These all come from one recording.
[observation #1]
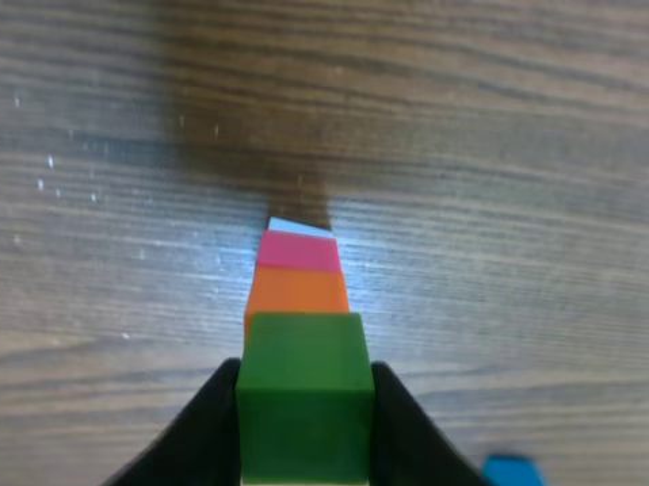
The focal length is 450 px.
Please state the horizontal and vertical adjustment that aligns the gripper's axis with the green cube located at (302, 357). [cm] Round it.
0 centimeters to the left and 1 centimeter up
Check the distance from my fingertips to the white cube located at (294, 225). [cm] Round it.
approx. 9 centimeters
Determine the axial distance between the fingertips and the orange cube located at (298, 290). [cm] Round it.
approx. 3 centimeters
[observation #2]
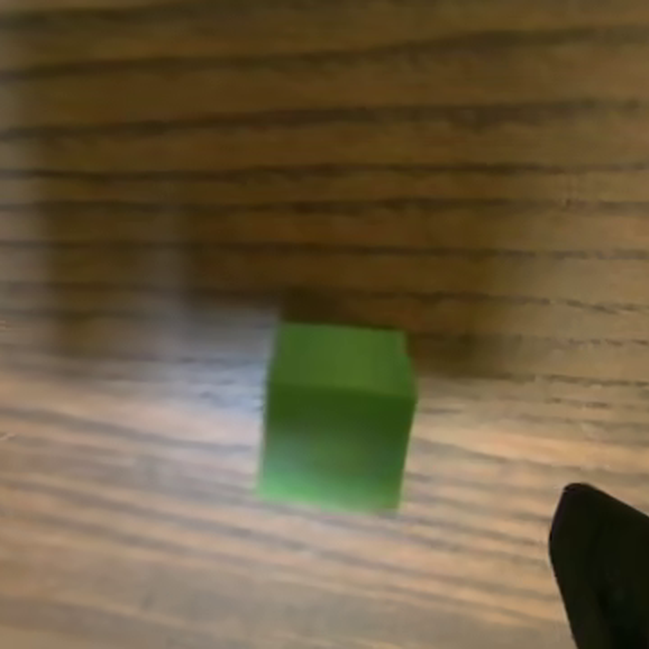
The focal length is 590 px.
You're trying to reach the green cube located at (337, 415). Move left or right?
right
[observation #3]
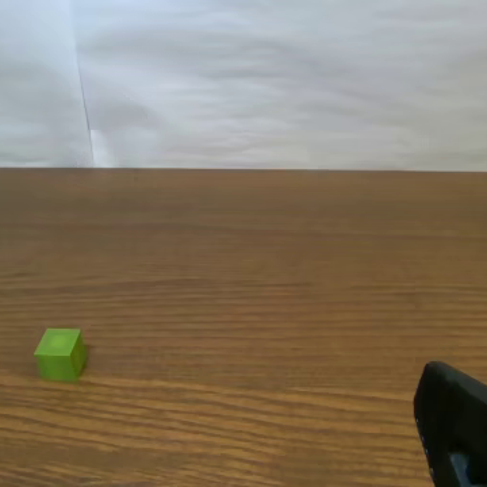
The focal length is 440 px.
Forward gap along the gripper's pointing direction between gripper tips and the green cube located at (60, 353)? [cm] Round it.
approx. 16 centimeters
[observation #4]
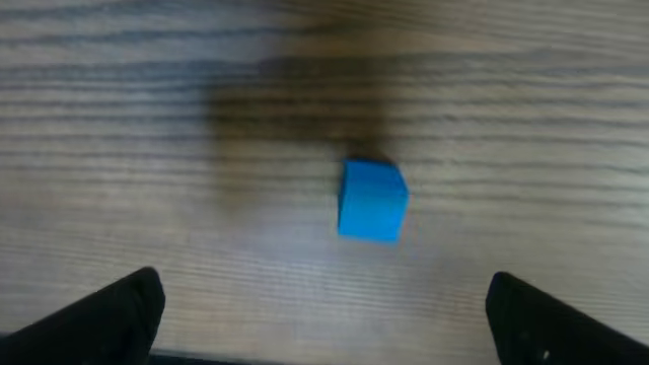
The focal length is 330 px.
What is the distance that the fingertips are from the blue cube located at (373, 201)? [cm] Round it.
approx. 5 centimeters
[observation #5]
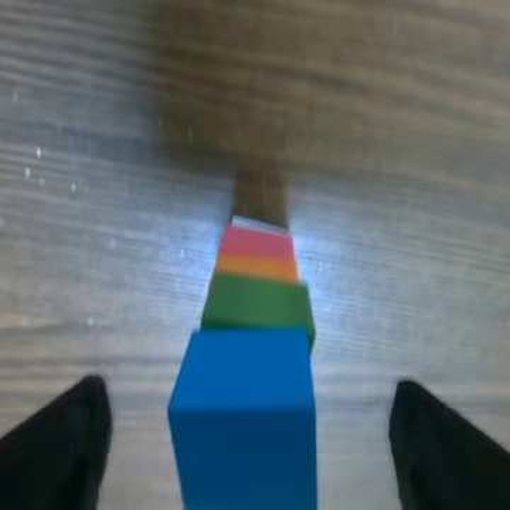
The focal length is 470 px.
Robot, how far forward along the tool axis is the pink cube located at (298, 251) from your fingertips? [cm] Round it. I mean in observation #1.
approx. 6 centimeters
